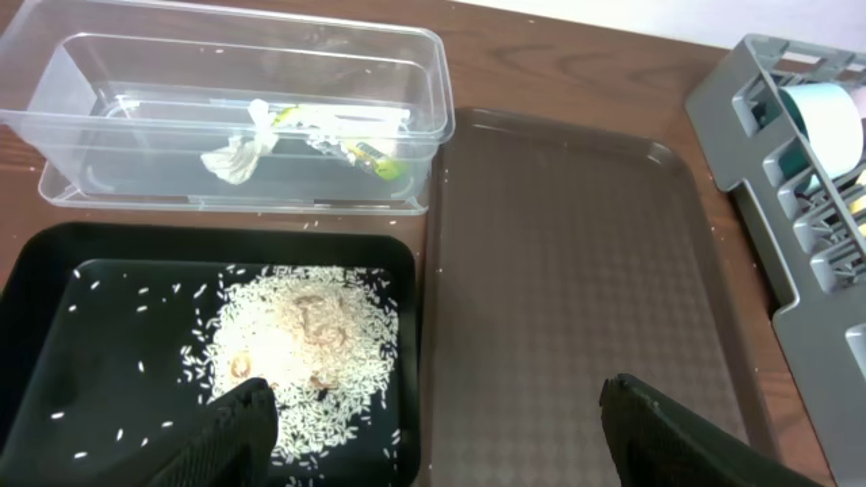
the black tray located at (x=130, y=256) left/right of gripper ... Left.
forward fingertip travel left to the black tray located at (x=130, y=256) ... 23.1 centimetres.
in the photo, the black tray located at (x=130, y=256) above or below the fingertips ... Above.
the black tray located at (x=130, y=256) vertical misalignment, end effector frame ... Down by 8.6 centimetres.
